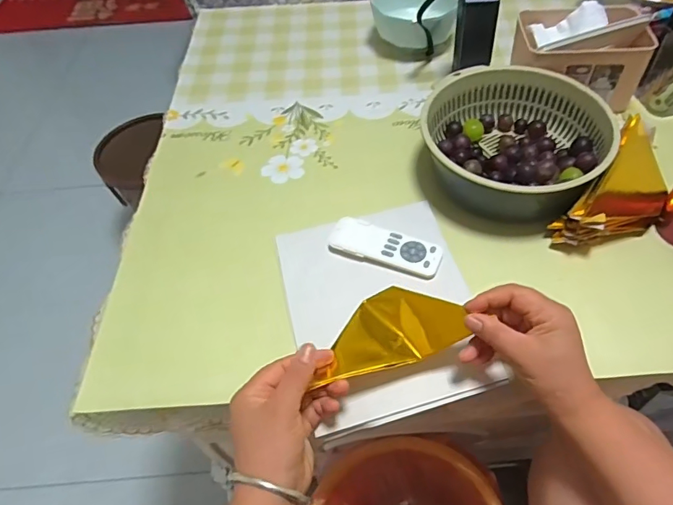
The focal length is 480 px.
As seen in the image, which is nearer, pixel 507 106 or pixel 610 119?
pixel 610 119

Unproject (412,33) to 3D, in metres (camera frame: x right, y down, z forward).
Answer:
(0.122, -0.340, 0.753)

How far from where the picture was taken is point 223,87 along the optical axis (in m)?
0.792

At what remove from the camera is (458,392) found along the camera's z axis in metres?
0.435

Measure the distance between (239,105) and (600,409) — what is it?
63.9 cm

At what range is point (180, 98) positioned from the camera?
785mm

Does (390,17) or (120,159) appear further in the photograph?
(120,159)

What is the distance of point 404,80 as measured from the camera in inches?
29.74

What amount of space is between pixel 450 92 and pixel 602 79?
0.218 metres

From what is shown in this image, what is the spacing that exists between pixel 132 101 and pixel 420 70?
4.164 feet

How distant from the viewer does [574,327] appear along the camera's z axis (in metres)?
0.377

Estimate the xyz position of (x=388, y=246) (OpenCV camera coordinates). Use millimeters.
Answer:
(61, -6, 534)

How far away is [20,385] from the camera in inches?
43.27

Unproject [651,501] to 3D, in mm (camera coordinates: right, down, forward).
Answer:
(226, 179, 311)

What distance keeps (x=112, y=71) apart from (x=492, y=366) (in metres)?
1.921

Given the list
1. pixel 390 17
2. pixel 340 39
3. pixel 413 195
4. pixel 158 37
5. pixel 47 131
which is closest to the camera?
pixel 413 195

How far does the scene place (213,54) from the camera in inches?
33.48

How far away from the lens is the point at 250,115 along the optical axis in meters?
0.740

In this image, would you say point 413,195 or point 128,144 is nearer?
point 413,195

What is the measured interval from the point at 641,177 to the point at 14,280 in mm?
1337

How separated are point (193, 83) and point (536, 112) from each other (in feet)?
1.733

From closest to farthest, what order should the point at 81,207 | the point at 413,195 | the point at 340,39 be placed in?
the point at 413,195, the point at 340,39, the point at 81,207

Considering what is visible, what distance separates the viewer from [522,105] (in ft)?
2.096
